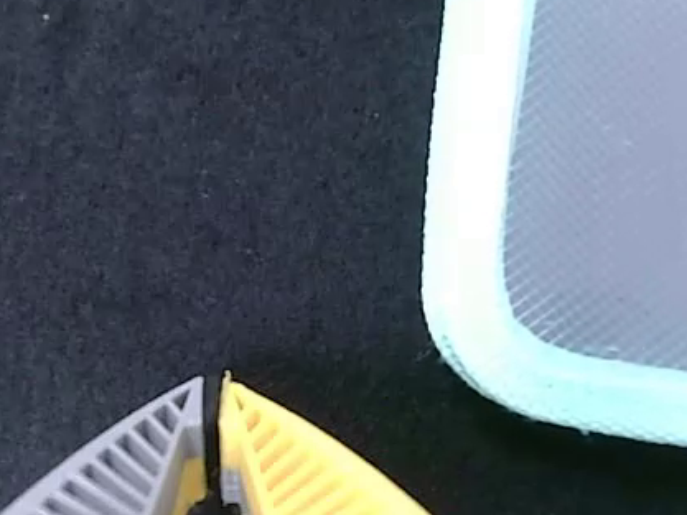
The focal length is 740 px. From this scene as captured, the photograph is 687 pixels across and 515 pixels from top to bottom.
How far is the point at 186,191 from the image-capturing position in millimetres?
164

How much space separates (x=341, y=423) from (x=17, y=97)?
10.3cm

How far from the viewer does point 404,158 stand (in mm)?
166

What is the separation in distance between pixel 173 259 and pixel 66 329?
0.093 ft

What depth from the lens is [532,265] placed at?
16.5 centimetres

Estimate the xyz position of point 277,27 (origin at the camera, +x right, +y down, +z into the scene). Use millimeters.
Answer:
(-15, -52, 170)

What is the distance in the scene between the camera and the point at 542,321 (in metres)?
0.163

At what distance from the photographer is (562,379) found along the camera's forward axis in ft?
0.471

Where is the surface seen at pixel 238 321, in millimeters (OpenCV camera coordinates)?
(-23, 14, 161)

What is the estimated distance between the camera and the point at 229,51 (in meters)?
0.169

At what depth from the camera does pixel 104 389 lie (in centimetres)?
15.9

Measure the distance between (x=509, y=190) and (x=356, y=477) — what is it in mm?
83

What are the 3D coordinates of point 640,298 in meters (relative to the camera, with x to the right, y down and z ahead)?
(0.062, 0.009, 0.164)

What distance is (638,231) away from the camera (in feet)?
0.546

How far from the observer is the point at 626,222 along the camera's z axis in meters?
0.167

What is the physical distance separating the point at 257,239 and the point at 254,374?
3.0cm

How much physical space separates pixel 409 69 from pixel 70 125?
7.7 centimetres
